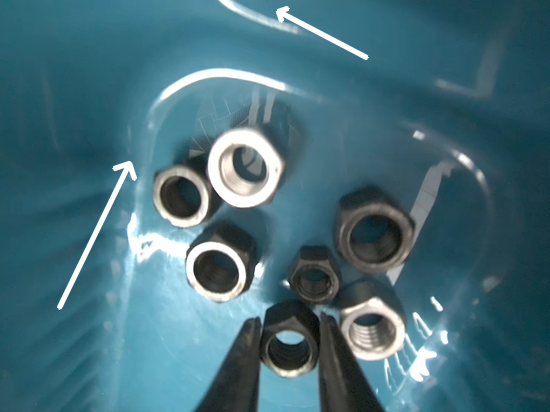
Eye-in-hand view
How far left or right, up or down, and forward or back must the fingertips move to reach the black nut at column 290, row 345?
Head 0.1 in left, 0.2 in down and 0.1 in back.

